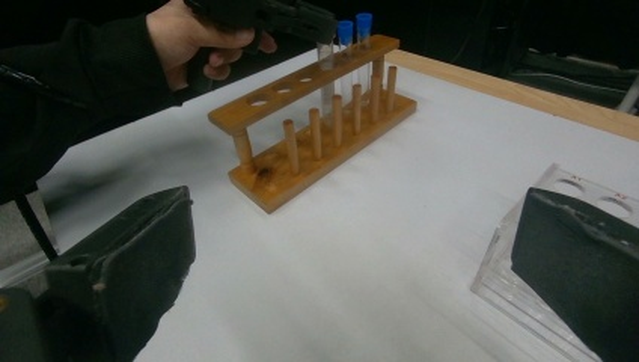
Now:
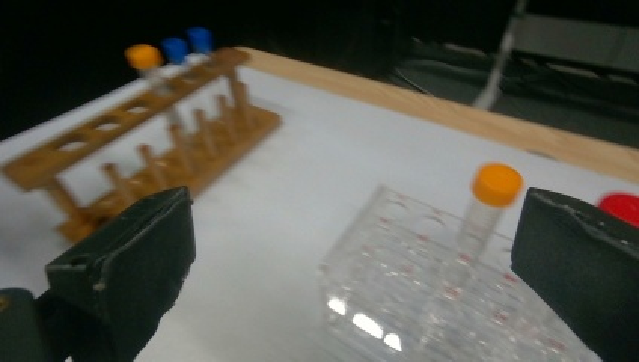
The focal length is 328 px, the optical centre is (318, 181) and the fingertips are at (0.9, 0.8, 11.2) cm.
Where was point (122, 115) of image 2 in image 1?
[297, 83]
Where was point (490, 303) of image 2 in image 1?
out of view
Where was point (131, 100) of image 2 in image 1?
[305, 71]
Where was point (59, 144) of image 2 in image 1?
[252, 100]
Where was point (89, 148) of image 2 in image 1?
[270, 107]
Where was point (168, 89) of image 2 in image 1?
[331, 66]
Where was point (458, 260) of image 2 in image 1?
out of view
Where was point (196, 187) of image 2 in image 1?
[342, 156]
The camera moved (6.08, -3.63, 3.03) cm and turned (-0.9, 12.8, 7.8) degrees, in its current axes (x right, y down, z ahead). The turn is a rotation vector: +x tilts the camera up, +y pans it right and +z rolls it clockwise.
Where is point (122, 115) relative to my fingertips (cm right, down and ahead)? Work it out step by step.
Same point in image 1: (297, 83)
Lens distortion: small
With the camera's turn undone = (297, 83) rotated by (0.9, -12.8, -7.8) degrees = (207, 82)
Parallax in x = 207 - 122 = 85 px
Pixels from centre = 207 - 318 = -111 px
Depth = (focal length × move right - pixels from centre × move ahead) / parallax = (328 × 6.08 - (-111) × 3.03) / 85 = (1994.24 - (-336.33)) / 85 = 2330.57 / 85 = 27.4 cm
Right of the camera ≈ -16.5 cm
Down from the camera ≈ -5.6 cm
From the fingertips = (right, down, depth) - fingertips = (-16.5, -5.6, 27.4) - (0.9, 0.8, 11.2) = (-17.4, -6.4, 16.2) cm
Between the fingers? no
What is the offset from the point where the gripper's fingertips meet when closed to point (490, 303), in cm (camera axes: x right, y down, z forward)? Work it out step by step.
Same point in image 1: out of view, so can't triangulate
Depth by eye ≈ 16.2 cm
Right of the camera = (x - centre x) × depth / focal length = (490 - 318) × 16.2 / 328 = 8.5 cm
Down from the camera = (y - centre y) × depth / focal length = (303 - 181) × 16.2 / 328 = 6.0 cm
From the fingertips = (right, down, depth) - fingertips = (8.5, 6.0, 16.2) - (0.9, 0.8, 11.2) = (7.6, 5.2, 5.0) cm
Between the fingers? no
